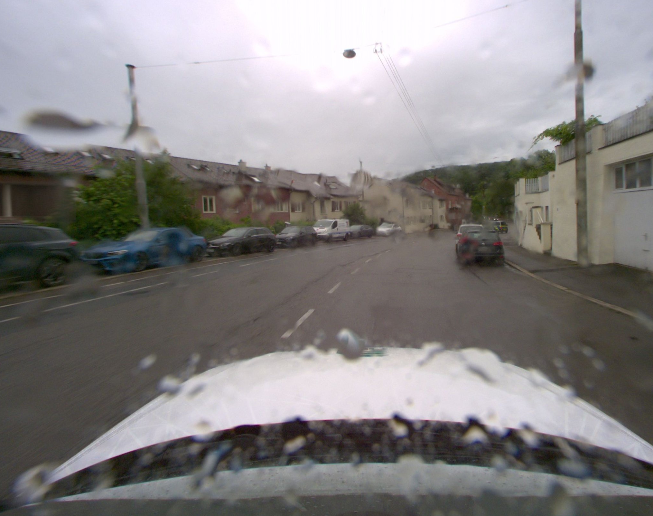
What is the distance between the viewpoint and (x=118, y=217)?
14072 millimetres

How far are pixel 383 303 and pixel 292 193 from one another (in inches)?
1223

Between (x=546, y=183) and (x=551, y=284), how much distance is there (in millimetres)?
13474

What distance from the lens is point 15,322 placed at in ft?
19.2

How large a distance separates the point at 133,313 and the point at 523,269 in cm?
1096

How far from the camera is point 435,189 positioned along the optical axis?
224 ft

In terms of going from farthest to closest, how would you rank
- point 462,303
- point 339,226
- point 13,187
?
point 339,226 > point 13,187 > point 462,303

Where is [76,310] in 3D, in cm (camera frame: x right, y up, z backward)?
(-467, -95, -654)

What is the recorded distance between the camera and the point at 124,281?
1006cm

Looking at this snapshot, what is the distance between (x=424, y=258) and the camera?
14863mm

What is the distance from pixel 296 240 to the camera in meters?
20.7

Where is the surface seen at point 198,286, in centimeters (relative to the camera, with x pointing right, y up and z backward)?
(-330, -69, -868)

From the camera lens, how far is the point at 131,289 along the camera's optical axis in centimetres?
855

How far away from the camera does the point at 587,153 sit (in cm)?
950

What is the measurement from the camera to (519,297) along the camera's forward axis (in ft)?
21.4

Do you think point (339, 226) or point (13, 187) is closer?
point (13, 187)

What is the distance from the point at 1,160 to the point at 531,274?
26.0m

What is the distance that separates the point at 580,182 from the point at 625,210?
5.09 ft

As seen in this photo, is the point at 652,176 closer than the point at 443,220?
Yes

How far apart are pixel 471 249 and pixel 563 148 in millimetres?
5707

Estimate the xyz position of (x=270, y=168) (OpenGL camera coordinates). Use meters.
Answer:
(-6.66, 10.84, -38.25)

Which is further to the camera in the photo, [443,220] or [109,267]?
[443,220]

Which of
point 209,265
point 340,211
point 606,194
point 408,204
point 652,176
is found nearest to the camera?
point 652,176
